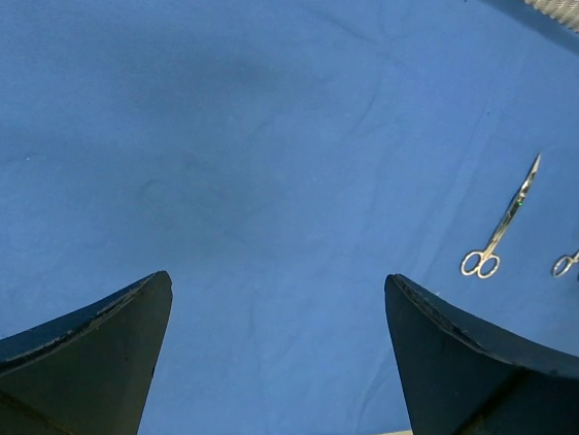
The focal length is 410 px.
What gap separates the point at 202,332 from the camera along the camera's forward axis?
31.8 cm

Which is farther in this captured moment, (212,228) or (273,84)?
(212,228)

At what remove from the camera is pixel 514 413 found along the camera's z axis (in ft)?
0.203

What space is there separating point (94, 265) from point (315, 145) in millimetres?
170

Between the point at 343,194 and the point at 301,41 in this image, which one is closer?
the point at 301,41

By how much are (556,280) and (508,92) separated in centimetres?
27.4

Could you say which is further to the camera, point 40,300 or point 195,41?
point 40,300

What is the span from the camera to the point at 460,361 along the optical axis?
0.272 feet

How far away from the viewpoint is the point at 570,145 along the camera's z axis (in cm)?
39.3

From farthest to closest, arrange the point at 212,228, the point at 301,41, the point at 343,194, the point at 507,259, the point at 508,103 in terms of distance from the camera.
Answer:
the point at 507,259 > the point at 508,103 > the point at 343,194 > the point at 212,228 > the point at 301,41

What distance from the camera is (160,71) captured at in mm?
235

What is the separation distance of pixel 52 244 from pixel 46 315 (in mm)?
52

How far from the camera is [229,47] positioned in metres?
0.244

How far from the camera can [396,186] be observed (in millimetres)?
333

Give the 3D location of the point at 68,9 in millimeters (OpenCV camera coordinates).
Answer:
(-112, -105, 208)

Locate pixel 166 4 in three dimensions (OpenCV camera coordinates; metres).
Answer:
(-0.067, -0.115, 0.223)

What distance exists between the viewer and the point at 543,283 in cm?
47.5

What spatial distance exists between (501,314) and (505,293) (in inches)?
1.27

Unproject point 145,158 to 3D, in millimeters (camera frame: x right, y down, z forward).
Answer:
(-88, -36, 251)

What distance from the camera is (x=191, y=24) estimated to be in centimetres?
23.1

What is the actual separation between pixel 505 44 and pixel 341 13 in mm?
146

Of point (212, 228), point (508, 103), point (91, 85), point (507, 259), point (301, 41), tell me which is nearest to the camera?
point (91, 85)

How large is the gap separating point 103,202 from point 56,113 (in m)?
0.057
